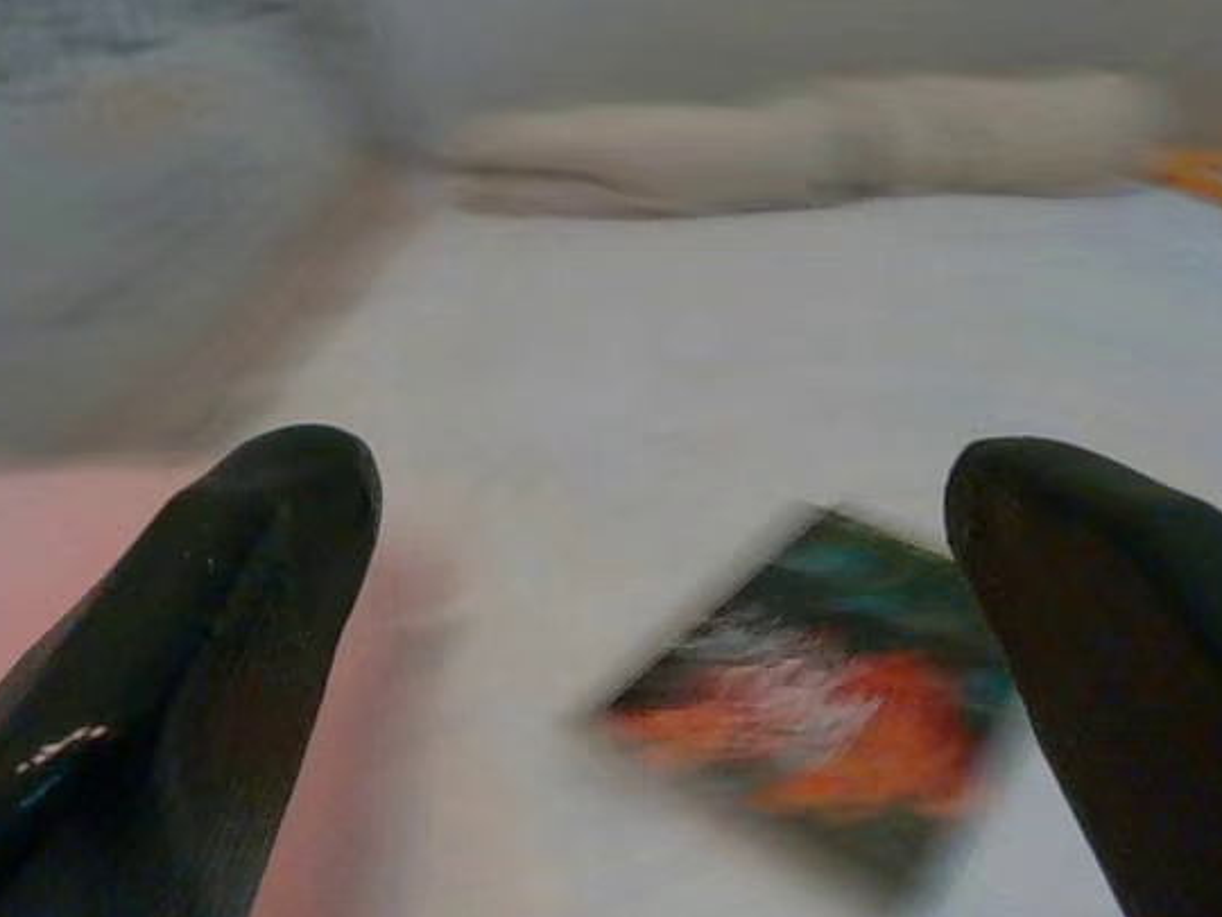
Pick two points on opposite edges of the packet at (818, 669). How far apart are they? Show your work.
Actual span ≈ 13.5 cm
Endpoints: (709, 610), (985, 761)
Span in pixels = √((985 − 709)² + (761 − 610)²) = 315 px
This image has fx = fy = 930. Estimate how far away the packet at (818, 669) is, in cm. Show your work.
Depth = focal length × actual span / span in pixels = 930 × 13.5 / 315 = 39.9 cm
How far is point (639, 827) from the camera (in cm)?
34.9
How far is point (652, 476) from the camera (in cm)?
57.8
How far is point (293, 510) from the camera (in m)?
0.078
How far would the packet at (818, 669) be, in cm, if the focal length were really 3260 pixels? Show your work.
Depth = focal length × actual span / span in pixels = 3260 × 13.5 / 315 = 139.7 cm
